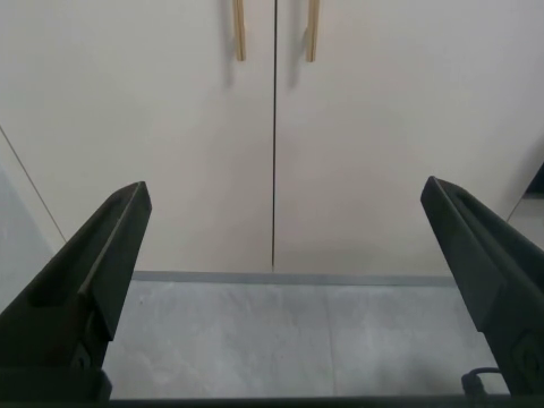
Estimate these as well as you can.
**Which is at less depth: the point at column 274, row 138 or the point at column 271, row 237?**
the point at column 274, row 138

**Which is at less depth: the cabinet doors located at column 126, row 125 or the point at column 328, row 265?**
the cabinet doors located at column 126, row 125

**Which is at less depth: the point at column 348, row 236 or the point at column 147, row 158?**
the point at column 147, row 158

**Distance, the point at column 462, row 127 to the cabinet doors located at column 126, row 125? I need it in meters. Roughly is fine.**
0.46 meters

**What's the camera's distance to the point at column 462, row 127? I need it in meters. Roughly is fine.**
0.51 meters

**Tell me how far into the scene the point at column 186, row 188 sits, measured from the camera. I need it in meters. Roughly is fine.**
0.58 meters

